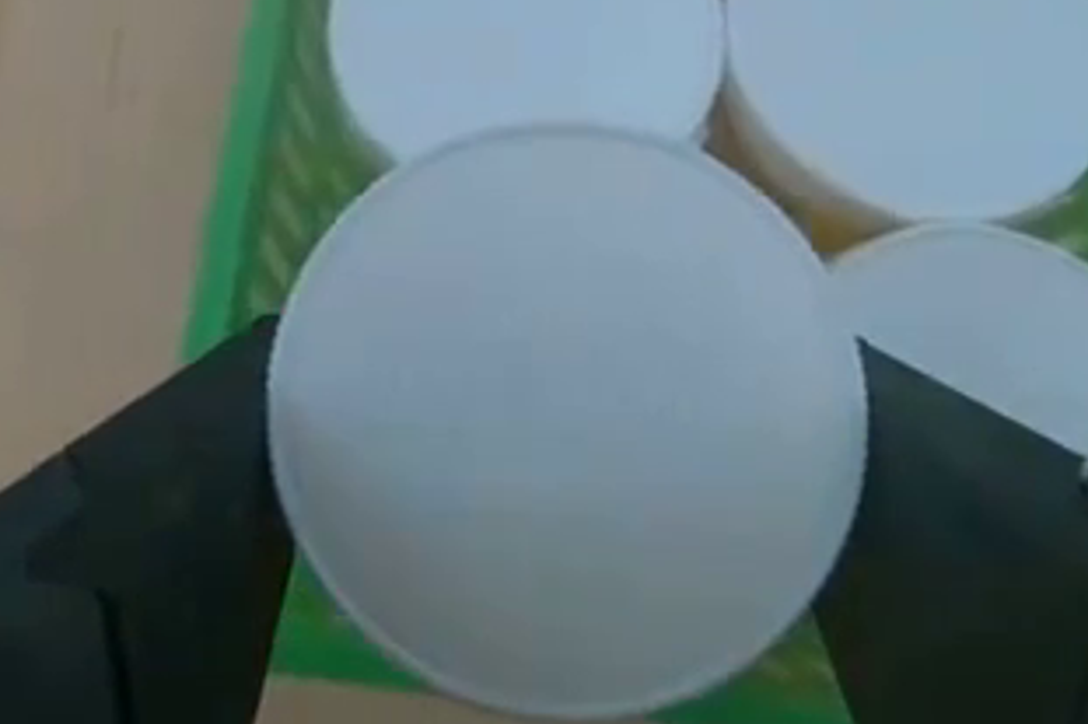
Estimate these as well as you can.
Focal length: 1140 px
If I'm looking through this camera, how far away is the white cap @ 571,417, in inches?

about 3.4 in

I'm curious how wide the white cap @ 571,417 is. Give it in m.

about 0.045 m

